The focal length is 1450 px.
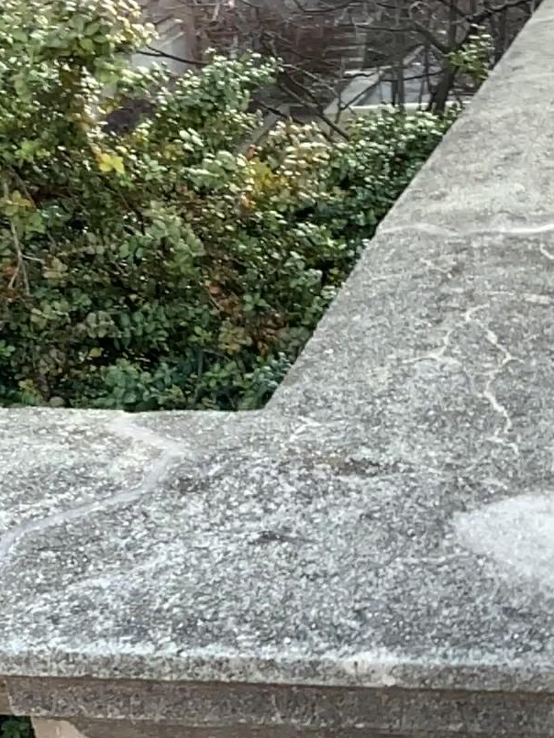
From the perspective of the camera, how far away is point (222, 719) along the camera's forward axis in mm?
978

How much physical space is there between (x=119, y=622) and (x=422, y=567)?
200 millimetres

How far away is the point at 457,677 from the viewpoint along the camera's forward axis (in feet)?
2.86

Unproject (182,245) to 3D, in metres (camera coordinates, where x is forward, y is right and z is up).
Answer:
(2.77, -0.17, 0.23)

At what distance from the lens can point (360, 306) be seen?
145 cm

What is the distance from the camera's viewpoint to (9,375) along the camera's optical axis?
281cm

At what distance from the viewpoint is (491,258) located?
1.54 m

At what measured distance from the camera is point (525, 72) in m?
2.67

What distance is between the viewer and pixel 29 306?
2.82 metres

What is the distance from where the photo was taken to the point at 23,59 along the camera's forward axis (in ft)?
8.43

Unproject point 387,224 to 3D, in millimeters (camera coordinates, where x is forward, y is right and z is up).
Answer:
(1722, 130, 168)

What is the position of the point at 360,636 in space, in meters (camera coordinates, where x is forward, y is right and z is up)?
(0.89, 0.05, -0.17)

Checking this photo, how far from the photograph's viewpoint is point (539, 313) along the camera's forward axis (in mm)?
1369
